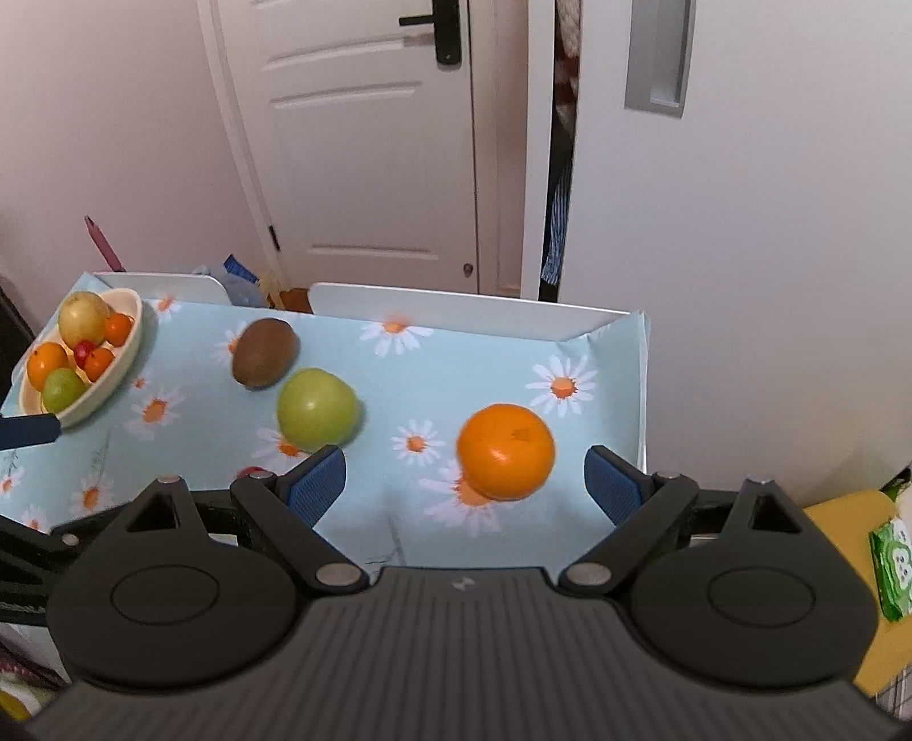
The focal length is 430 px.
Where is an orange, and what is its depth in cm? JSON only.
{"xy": [506, 451], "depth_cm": 23.8}
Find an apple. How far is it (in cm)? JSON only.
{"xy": [317, 408], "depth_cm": 25.8}
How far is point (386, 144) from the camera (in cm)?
110.0
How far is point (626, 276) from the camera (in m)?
0.37
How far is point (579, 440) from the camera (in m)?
0.28
